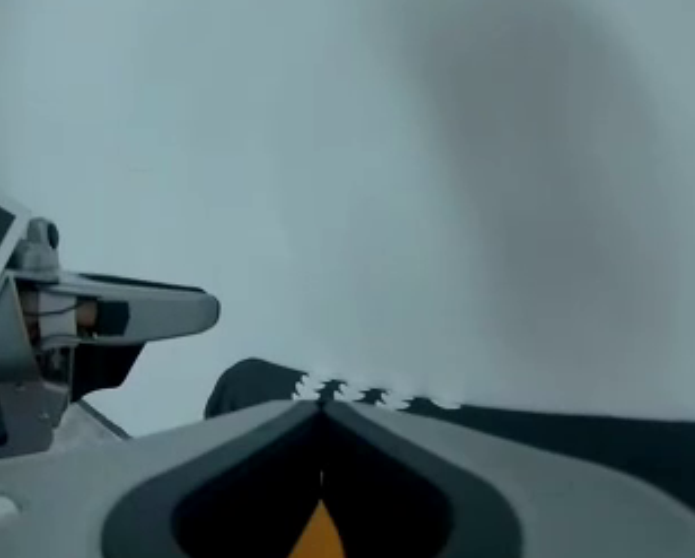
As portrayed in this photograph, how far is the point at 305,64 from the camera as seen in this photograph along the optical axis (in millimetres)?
402

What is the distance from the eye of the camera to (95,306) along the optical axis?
0.175 m

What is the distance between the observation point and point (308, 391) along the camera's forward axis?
0.558 m

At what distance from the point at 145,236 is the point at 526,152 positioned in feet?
2.326

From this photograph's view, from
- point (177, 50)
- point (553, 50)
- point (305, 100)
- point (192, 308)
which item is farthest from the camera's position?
point (177, 50)

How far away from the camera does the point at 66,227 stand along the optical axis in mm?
821

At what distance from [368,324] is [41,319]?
0.406 metres

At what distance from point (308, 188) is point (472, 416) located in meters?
0.390

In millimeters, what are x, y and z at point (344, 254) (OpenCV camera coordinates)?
(-5, -35, 480)

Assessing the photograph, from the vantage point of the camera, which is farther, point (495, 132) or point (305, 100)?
point (305, 100)

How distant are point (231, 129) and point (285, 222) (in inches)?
6.83

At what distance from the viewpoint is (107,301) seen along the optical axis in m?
0.179

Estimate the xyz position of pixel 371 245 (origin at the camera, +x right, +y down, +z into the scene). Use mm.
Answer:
(32, -45, 459)

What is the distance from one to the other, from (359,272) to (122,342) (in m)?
0.334

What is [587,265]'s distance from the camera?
0.357 metres

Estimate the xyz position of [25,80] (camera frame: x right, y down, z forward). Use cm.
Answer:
(-106.8, -62.3, 73.2)

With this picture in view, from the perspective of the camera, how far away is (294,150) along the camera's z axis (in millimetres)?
454

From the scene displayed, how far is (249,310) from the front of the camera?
0.593 meters

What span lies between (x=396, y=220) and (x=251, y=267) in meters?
0.263

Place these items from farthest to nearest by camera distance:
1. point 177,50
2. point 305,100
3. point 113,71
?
point 113,71 → point 177,50 → point 305,100

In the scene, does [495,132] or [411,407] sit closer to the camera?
[495,132]

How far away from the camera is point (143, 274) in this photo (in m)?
0.700

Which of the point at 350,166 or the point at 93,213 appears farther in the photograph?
the point at 93,213
